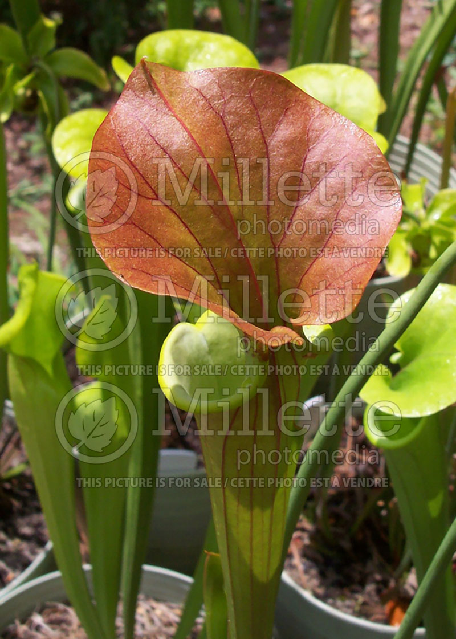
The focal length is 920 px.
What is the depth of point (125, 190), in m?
0.23
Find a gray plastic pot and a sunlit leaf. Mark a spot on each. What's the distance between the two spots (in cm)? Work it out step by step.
Gray plastic pot: at (179, 512), depth ≈ 46.1 cm
Sunlit leaf: at (254, 224), depth ≈ 24.7 cm
Difference in the image plane ≈ 12.6 cm
Depth difference = 46.1 − 24.7 = 21.4 cm
Straight-line distance = √(difference in the image plane² + depth difference²) = √(12.6² + 21.4²) = 24.8 cm
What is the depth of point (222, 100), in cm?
23.7
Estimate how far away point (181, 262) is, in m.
0.24
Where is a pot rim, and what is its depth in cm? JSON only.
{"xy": [339, 613], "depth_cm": 38.7}
